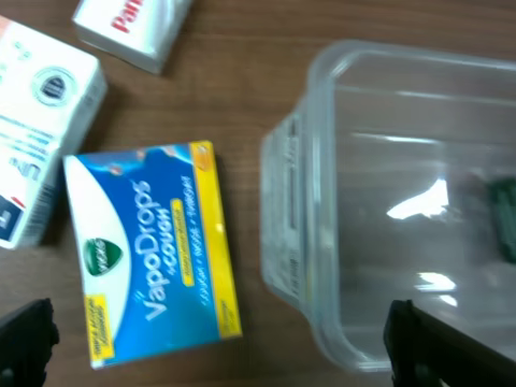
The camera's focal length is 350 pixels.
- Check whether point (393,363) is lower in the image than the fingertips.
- Yes.
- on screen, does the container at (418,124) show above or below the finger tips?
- Above.
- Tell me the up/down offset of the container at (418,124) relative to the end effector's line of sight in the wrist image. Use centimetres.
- Up 0.8 centimetres.
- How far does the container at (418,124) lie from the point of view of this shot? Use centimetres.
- Approx. 24.8 centimetres.
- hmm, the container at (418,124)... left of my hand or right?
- Right.
